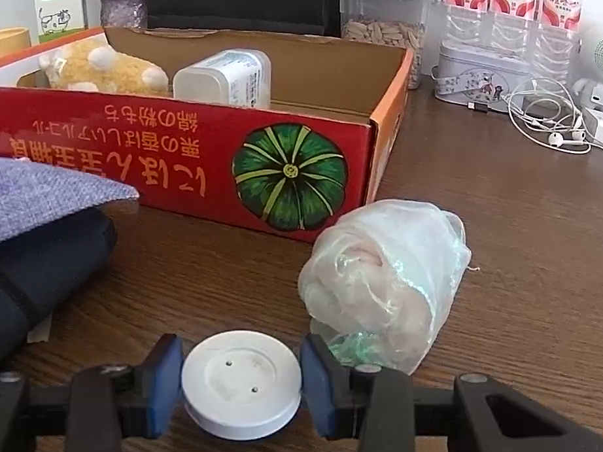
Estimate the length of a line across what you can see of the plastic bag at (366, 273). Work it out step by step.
Real size ≈ 5.4 cm
Opposite edges: (313, 247), (449, 313)
Size in pixels = √((449 - 313)² + (313 - 247)²) = 151 px
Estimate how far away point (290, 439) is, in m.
0.148
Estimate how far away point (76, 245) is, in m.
0.206
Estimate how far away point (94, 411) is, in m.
0.077
